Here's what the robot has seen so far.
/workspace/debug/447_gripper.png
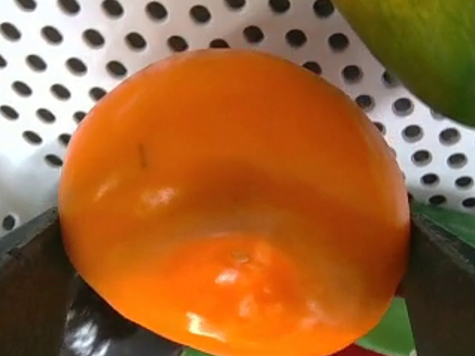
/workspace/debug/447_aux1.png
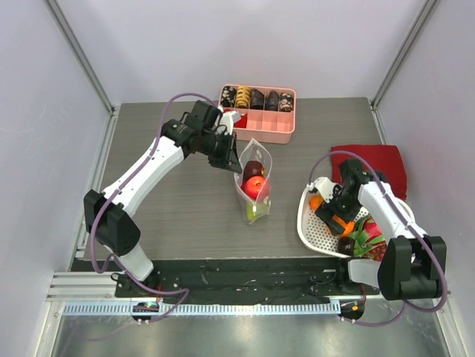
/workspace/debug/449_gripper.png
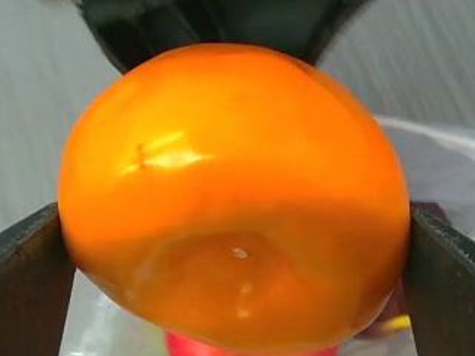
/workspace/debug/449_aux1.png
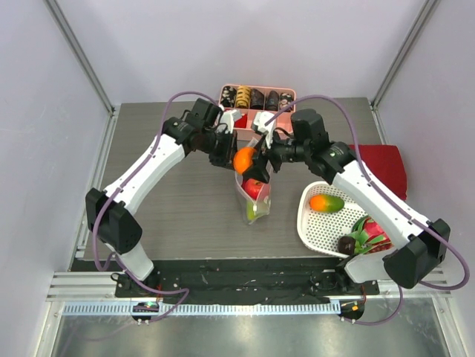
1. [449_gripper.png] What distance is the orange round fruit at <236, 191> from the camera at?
around 0.110 metres
